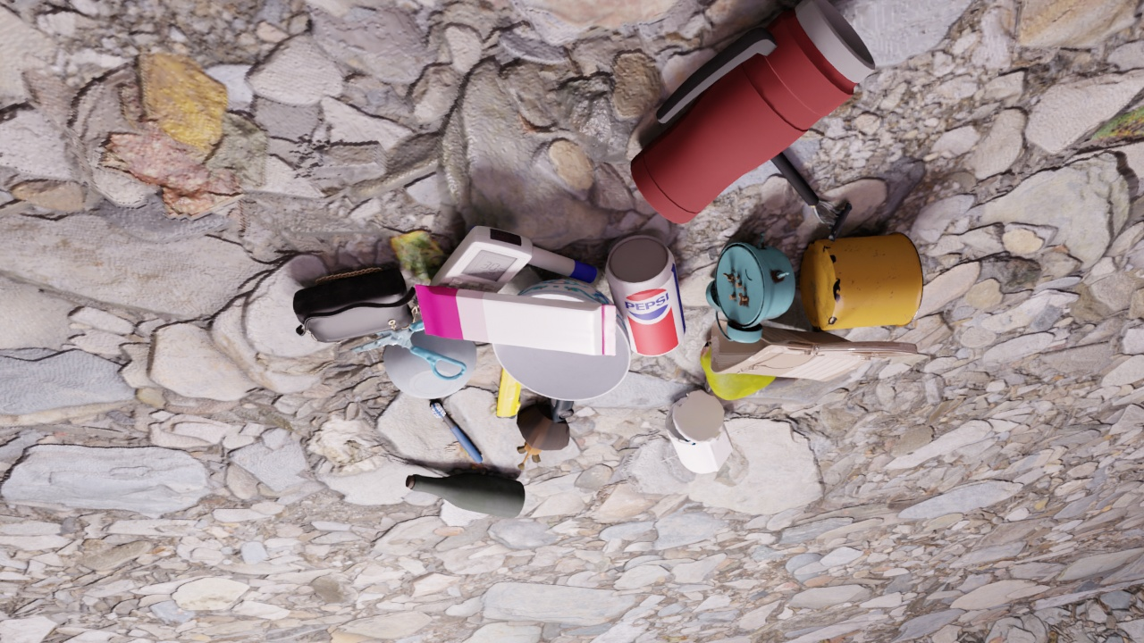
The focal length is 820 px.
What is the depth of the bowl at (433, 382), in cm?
92.5
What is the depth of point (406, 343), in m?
0.870
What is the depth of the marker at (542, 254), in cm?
81.9
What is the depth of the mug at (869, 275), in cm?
88.2
